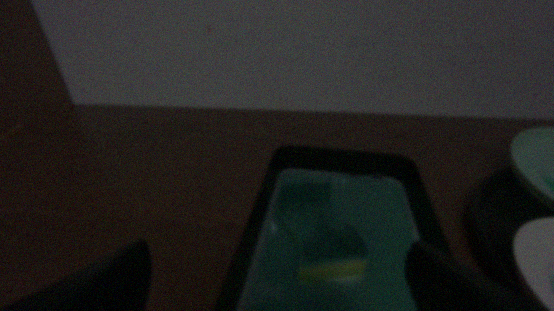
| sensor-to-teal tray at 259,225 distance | 31.8cm |
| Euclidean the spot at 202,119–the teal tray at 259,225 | 33.2cm |
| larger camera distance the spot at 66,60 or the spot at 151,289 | the spot at 66,60 |
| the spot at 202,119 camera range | 57.9cm |
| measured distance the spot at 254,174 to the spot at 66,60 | 52.5cm |
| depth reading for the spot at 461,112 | 57.8cm |
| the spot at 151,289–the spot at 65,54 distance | 59.3cm |
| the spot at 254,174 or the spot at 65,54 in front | the spot at 254,174 |
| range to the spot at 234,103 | 61.2cm |
